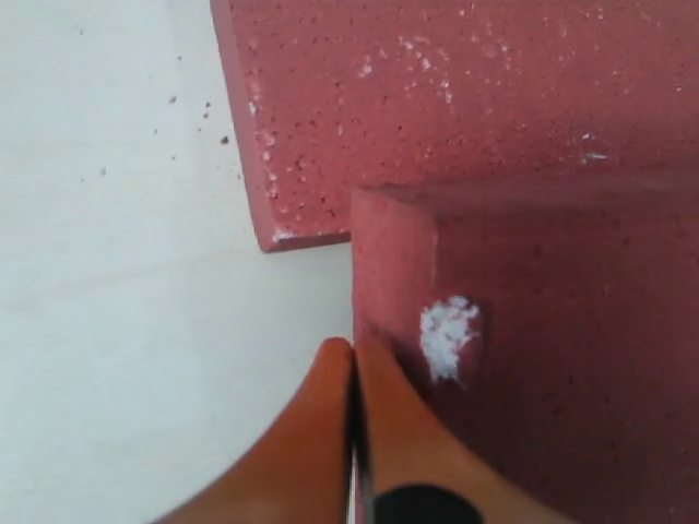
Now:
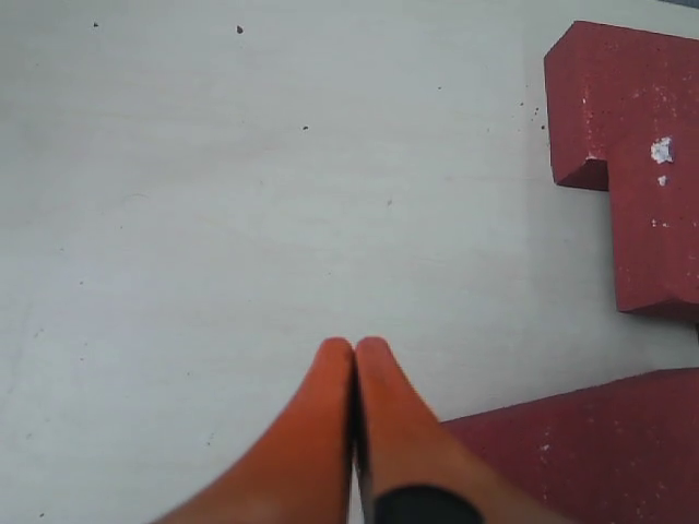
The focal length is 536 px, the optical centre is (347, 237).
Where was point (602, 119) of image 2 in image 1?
[298, 140]
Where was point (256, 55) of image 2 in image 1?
out of view
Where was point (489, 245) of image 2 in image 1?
[133, 426]
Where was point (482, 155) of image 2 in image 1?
[95, 231]
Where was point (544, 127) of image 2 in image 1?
[227, 141]
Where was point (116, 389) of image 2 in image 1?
out of view
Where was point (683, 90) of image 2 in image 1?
[462, 34]
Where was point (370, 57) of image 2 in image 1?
out of view
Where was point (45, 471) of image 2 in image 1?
out of view
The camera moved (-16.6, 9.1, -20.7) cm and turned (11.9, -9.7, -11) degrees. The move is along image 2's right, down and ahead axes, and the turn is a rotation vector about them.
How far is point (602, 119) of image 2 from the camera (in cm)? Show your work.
Same point in image 1: (298, 140)
Lens distortion: small
Without the rotation = (298, 140) rotated by (-11.9, 9.7, 11) degrees = (397, 253)
Shift in x = 397 − 602 = -205 px
Pixels from centre = 397 − 347 = 50 px
Depth = (focal length × move right − pixels from centre × move ahead) / shift = (536 × (-16.6) − 50 × (-20.7)) / (-205) = (-8897.6 − (-1035)) / (-205) = -7862.6 / (-205) = 38.4 cm
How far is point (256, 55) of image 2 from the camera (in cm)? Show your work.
Same point in image 1: out of view, so can't triangulate
Estimated depth ≈ 41.1 cm
